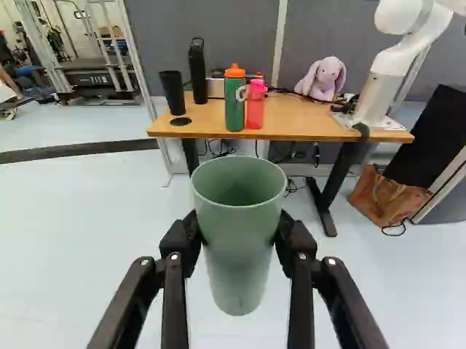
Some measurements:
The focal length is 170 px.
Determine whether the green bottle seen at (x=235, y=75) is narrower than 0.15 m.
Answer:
yes
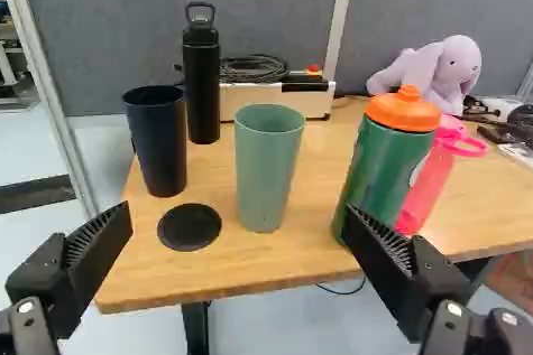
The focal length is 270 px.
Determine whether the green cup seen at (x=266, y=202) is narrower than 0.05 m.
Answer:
no
